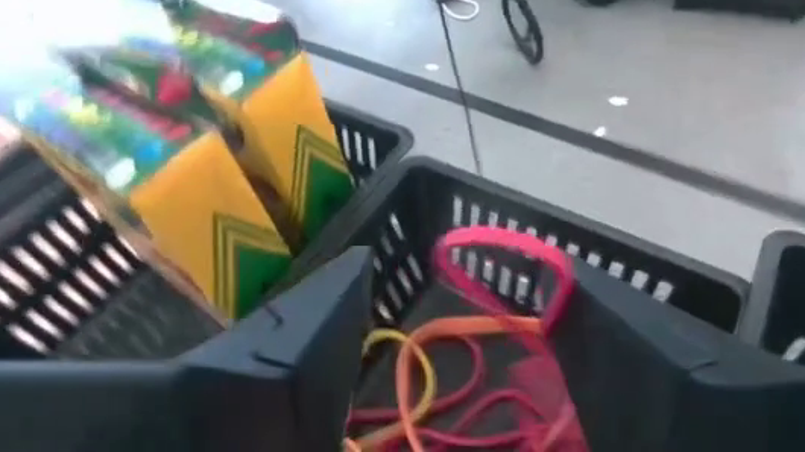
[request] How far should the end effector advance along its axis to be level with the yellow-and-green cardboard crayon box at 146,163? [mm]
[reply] That'd be 17mm.
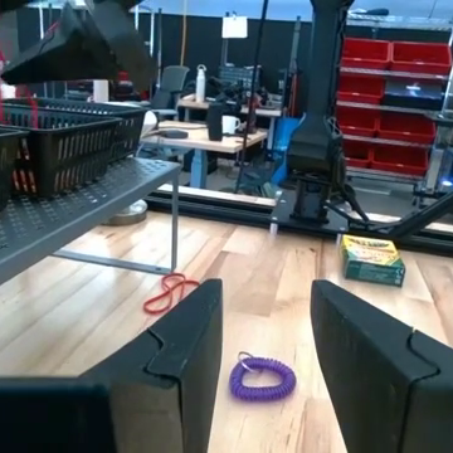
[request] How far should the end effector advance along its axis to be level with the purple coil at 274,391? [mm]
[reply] That'd be 162mm.
